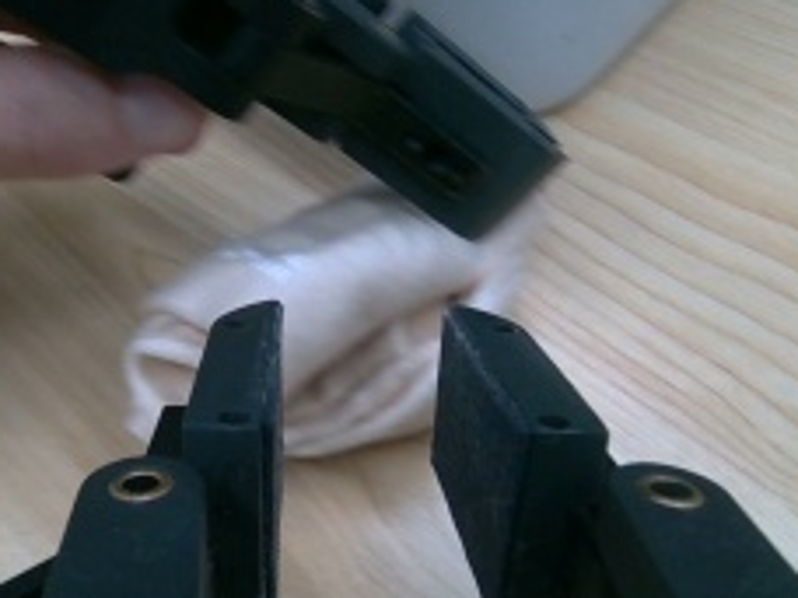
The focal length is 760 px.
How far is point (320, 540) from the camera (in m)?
0.147
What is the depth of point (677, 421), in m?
0.155
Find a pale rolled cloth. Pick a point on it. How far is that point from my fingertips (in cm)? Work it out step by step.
Where the fingertips would meet: at (359, 386), depth ~ 11.2 cm
Pale rolled cloth: at (330, 333), depth ~ 13.1 cm
Ahead = object depth - fingertip depth = 13.1 - 11.2 = 1.9 cm
Right of the fingertips ~ -0.3 cm
Down from the fingertips ~ -0.8 cm
Distance = sqrt(ahead**2 + right**2 + down**2) = sqrt(1.9**2 + (-0.3)**2 + (-0.8)**2) = 2.1 cm
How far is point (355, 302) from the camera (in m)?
0.136
